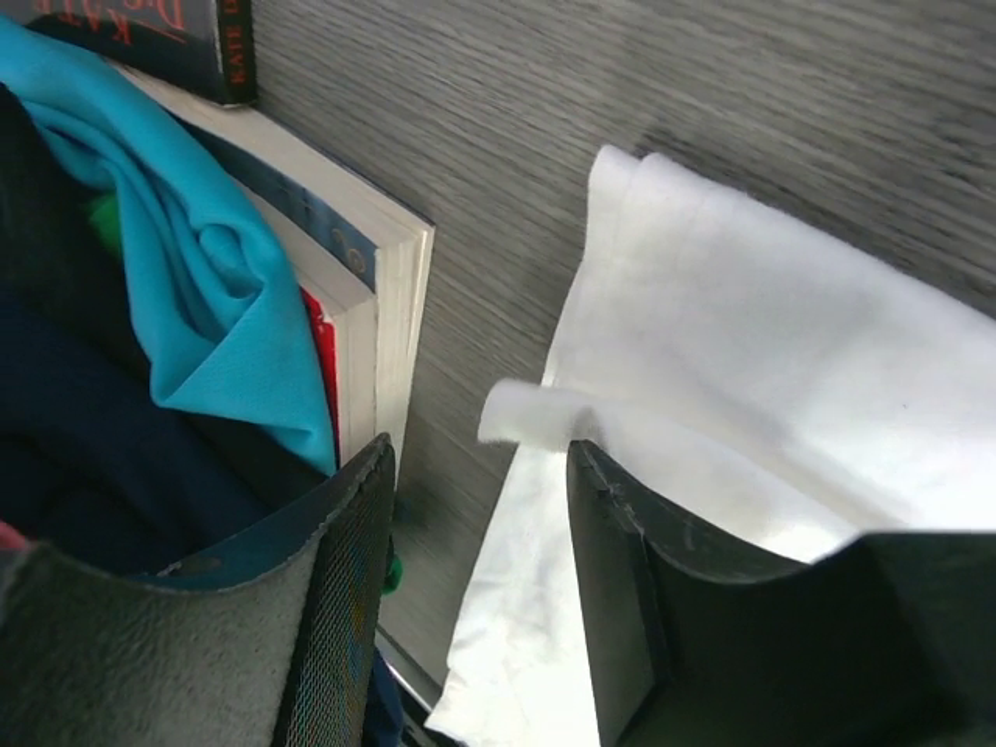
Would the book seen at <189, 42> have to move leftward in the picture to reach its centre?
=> no
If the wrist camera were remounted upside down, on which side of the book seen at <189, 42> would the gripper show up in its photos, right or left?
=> left
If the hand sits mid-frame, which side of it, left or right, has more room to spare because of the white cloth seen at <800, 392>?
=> left
